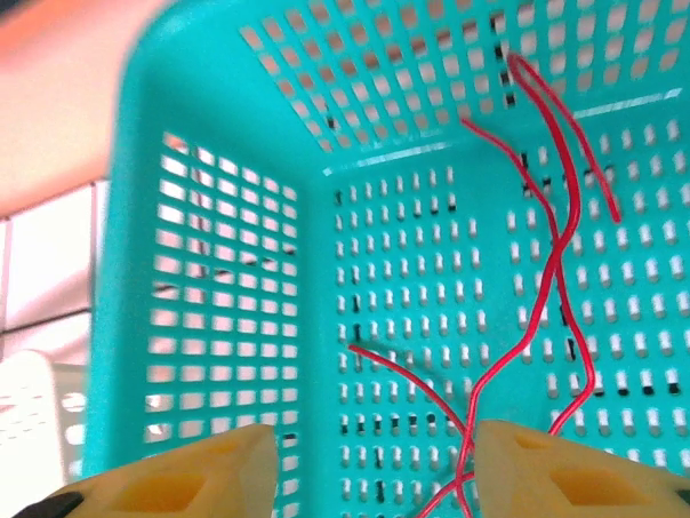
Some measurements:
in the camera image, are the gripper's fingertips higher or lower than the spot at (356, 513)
higher
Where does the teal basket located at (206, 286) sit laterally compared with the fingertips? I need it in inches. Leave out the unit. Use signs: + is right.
-2.8
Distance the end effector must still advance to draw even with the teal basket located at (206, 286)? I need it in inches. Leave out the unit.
4.0
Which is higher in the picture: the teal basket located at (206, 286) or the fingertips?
the teal basket located at (206, 286)
